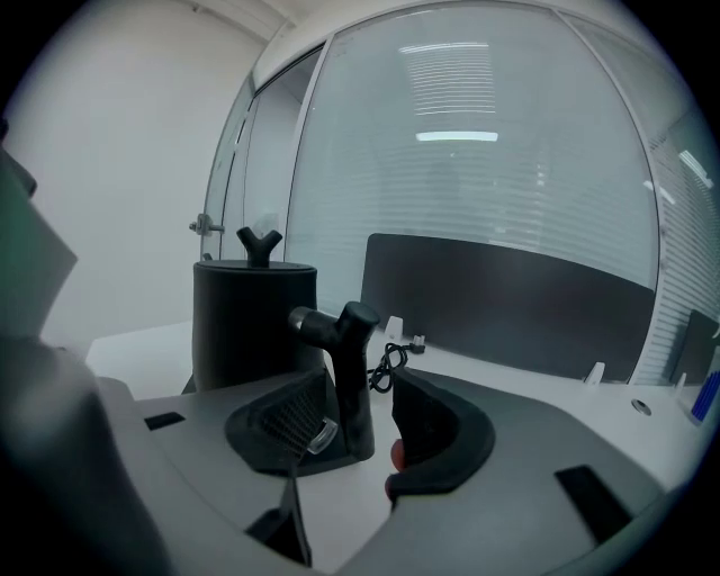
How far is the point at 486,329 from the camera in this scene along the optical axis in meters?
0.31

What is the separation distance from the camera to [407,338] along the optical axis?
0.40 meters

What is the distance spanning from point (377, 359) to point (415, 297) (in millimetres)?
164

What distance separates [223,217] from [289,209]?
3.505ft

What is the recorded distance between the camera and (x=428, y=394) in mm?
65

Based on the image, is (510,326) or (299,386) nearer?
(299,386)

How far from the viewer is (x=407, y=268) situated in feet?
1.26

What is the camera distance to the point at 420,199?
0.38 metres

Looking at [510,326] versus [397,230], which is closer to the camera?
[510,326]

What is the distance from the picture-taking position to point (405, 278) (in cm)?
39.1

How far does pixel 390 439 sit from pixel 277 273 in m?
0.21

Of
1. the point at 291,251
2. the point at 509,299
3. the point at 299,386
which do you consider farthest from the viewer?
the point at 291,251

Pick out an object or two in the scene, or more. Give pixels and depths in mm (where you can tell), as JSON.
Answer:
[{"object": "dark partition", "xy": [506, 305], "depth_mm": 284}, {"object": "upright black handle", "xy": [358, 339]}]

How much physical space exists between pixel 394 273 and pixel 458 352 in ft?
0.79

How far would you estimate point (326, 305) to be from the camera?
563 mm

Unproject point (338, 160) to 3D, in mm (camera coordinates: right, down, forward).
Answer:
(-70, -413, 488)

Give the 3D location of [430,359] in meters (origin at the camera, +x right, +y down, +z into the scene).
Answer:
(0.153, 0.160, 0.332)

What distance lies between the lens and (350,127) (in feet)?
1.48
